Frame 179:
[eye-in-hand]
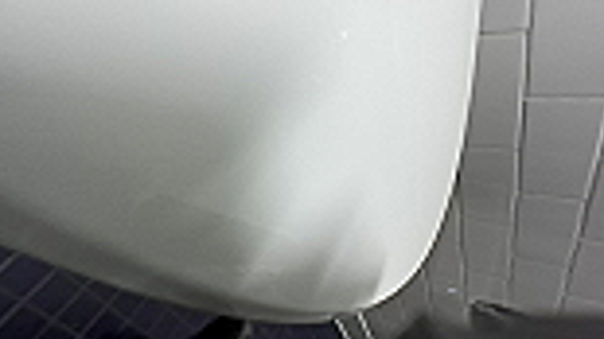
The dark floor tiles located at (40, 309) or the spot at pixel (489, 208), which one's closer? The dark floor tiles located at (40, 309)
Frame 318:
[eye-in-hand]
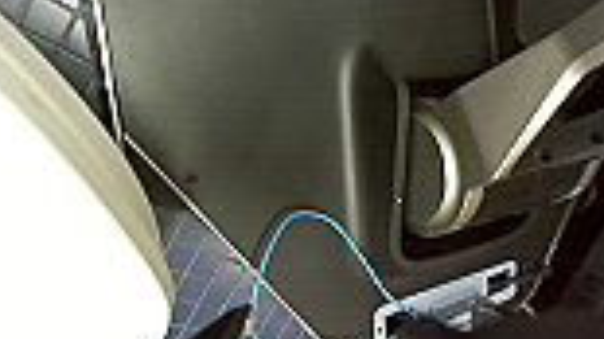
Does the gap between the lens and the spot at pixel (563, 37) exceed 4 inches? Yes
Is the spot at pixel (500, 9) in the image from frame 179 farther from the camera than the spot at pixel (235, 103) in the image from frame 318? Yes
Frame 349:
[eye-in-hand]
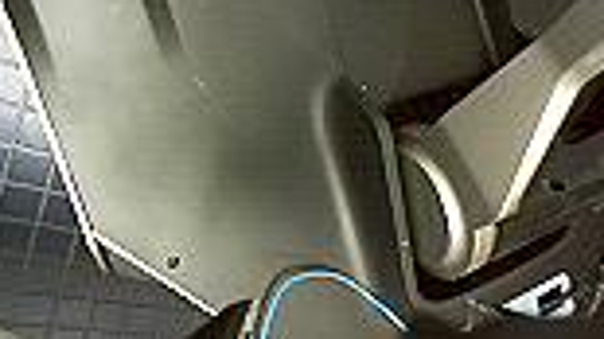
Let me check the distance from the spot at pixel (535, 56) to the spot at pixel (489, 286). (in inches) 9.0 inches
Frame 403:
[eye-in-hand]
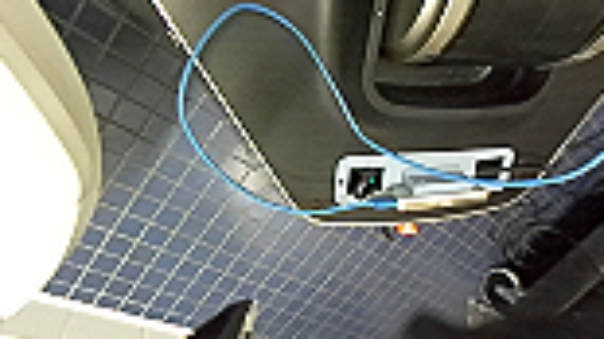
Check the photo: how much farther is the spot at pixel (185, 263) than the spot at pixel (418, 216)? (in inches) 14.8 inches
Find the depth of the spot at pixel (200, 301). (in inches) 32.1 inches
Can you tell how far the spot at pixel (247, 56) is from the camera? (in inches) 11.3 inches
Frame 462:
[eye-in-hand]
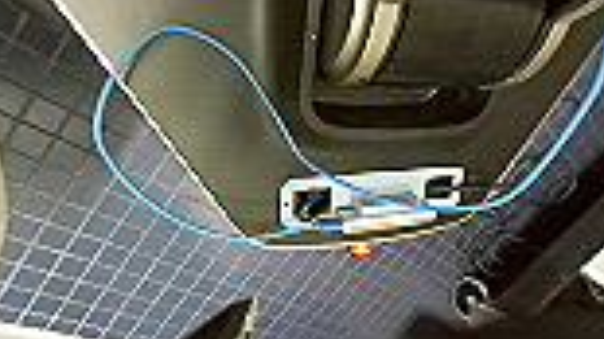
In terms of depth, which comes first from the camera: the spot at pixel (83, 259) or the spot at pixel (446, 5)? The spot at pixel (446, 5)
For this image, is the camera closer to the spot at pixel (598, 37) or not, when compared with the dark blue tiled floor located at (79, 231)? Yes
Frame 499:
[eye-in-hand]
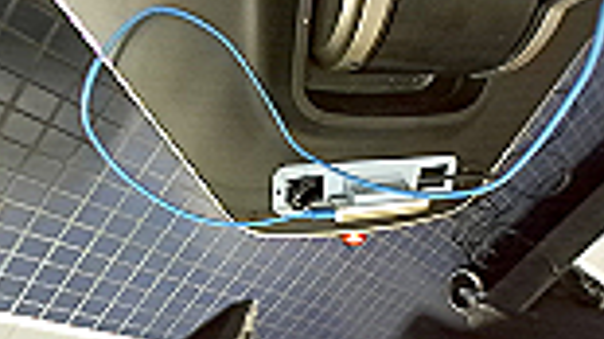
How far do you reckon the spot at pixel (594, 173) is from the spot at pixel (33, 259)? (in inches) 61.0 inches
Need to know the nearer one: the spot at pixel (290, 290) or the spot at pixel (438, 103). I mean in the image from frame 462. The spot at pixel (438, 103)
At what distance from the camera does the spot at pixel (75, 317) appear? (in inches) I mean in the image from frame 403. 28.0 inches
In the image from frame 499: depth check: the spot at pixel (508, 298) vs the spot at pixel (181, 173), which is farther The spot at pixel (508, 298)
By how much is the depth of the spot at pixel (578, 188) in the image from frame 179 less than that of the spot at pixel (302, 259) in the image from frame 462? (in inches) 15.8 inches
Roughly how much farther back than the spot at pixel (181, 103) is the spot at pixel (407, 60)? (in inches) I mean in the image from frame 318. 4.3 inches
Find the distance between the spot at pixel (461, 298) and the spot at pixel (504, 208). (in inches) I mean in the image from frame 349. 5.6 inches
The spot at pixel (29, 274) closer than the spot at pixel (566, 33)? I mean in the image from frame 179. No
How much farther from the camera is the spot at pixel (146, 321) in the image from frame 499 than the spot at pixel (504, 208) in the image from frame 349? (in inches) 22.6 inches
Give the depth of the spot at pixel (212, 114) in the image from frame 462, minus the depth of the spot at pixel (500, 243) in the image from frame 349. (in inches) 2.0 inches
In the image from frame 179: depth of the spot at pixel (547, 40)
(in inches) 14.1 inches
